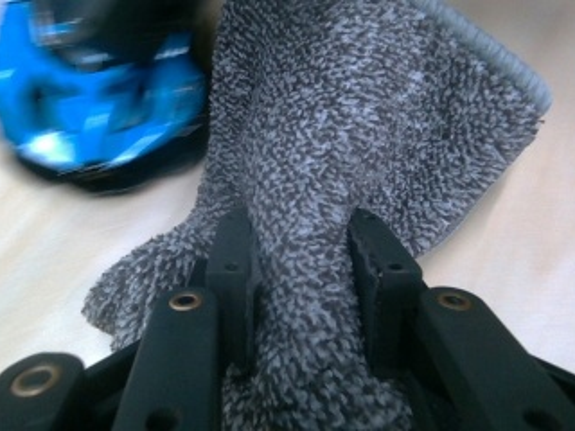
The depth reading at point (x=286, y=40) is 10.6 cm.
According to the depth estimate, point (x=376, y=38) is 10.1 cm from the camera.
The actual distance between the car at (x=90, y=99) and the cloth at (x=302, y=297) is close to 8.7 cm.
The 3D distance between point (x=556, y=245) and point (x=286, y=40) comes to 11.3 cm.
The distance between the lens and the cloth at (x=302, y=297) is 7.8 cm.
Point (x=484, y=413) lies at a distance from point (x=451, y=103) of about 8.0 cm.
